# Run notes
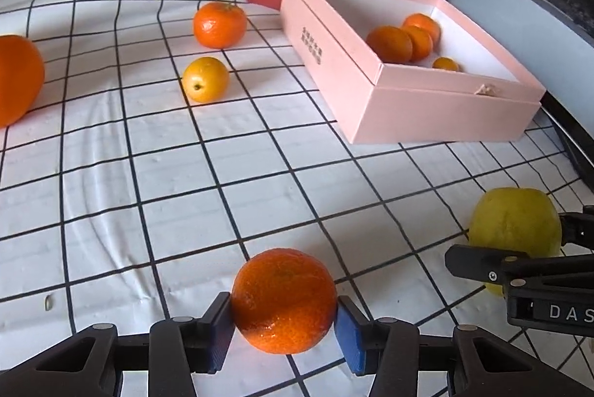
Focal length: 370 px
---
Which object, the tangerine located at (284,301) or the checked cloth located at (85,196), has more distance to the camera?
checked cloth
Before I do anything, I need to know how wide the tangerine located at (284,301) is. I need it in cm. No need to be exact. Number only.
4
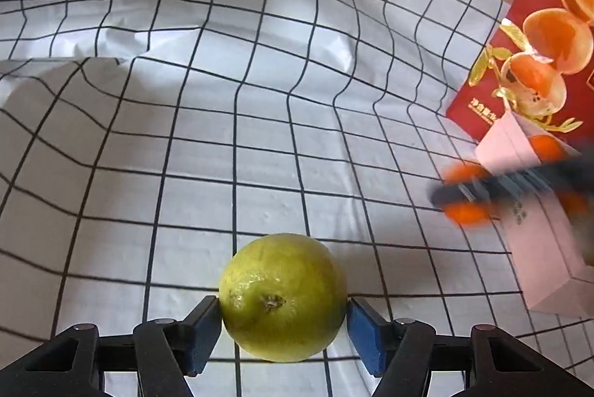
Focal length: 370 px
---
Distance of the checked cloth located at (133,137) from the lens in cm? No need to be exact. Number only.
24
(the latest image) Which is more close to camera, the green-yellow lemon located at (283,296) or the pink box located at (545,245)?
green-yellow lemon
